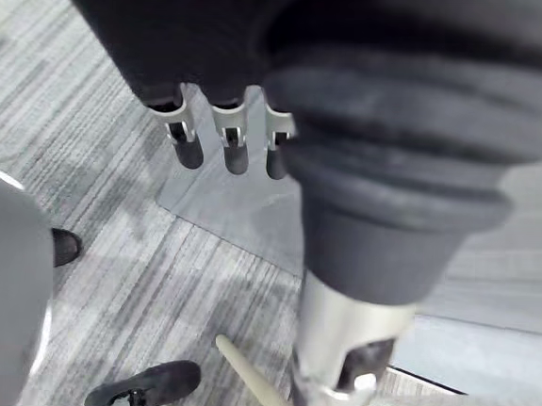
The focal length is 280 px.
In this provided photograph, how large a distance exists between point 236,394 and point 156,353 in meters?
0.183

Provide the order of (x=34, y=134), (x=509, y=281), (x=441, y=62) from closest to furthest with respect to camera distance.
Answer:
(x=441, y=62), (x=509, y=281), (x=34, y=134)

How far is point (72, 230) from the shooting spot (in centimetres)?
50.3

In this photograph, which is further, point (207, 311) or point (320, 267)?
point (207, 311)

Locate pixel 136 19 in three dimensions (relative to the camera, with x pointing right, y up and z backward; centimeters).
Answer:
(-2.6, 3.5, -5.6)

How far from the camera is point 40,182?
19.61 inches

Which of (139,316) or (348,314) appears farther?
(139,316)

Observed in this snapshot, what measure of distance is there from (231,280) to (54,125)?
439 millimetres

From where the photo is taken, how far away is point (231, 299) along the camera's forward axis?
58.9 centimetres

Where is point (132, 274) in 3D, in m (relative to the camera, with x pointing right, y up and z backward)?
(-0.260, -0.135, -0.526)

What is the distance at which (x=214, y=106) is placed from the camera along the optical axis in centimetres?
12.5

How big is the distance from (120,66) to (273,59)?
0.042 metres

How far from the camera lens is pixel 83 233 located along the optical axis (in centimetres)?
50.9

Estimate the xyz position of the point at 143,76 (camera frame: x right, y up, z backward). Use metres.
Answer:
(-0.033, 0.032, -0.075)

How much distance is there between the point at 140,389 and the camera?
1.508 ft

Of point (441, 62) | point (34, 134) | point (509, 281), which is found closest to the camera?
point (441, 62)

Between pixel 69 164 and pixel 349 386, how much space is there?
1.973ft

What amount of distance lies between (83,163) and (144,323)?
31.7cm

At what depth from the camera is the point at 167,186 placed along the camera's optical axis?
579 mm

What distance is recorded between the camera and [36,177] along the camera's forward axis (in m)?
0.498

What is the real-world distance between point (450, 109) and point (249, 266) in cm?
59.9

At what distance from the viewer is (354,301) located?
5.9 cm

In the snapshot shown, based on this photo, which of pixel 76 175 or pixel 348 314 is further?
pixel 76 175
